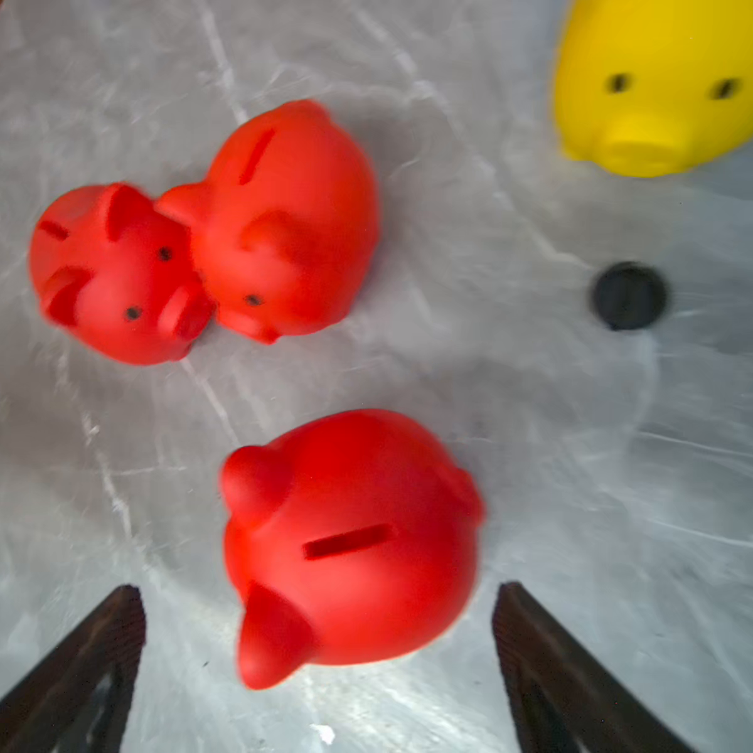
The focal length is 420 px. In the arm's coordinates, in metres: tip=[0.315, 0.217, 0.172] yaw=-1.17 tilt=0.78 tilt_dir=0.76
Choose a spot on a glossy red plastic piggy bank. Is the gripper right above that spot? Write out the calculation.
Glossy red plastic piggy bank: pixel (347, 509)
Where the gripper would land: (377, 564)
Offset right in the image ≈ -0.011 m
Offset up in the image ≈ 0.018 m
Image right, in the arm's axes = (cos(yaw), sin(yaw)) = (cos(-1.17), sin(-1.17)) = (0.390, -0.921)
Image up, in the arm's axes = (-sin(yaw), cos(yaw)) = (0.921, 0.390)
Move = offset right × image right + offset up × image up = -0.011 × (0.390, -0.921) + 0.018 × (0.921, 0.390) = (0.012, 0.017) m
New position = tip + move = (0.315, 0.217) + (0.012, 0.017) = (0.327, 0.234) m
Distance to move = √(0.012² + 0.017²) = 0.021 m
Lined up (within 0.02 m)? 0.021 ≥ 0.02, so no
